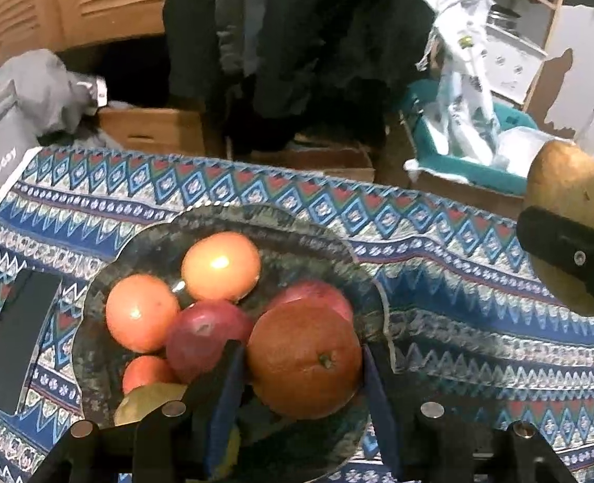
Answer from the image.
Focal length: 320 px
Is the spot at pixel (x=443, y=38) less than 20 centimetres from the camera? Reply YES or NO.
NO
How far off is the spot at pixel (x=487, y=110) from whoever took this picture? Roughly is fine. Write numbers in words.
forty-seven centimetres
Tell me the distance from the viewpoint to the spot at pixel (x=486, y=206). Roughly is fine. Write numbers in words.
fifty-three centimetres
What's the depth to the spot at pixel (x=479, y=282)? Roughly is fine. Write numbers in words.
thirty centimetres
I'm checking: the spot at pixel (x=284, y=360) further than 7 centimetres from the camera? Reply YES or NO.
YES
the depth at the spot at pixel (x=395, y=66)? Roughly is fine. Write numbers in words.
fifty-one centimetres
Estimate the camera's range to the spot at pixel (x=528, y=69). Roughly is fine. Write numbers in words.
fifty-five centimetres
